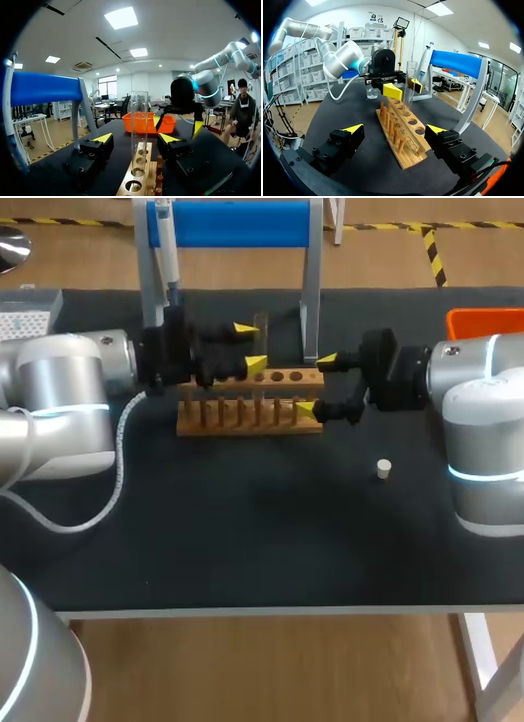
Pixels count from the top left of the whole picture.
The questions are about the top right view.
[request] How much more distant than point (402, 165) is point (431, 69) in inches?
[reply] 10.1in
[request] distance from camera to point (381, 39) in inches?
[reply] 59.1in
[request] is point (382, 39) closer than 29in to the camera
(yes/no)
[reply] no
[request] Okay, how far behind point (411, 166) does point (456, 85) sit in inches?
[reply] 106.7in
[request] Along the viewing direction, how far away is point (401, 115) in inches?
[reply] 8.0in
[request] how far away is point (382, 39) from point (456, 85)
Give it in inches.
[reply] 125.2in
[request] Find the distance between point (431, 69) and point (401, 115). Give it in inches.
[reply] 12.6in
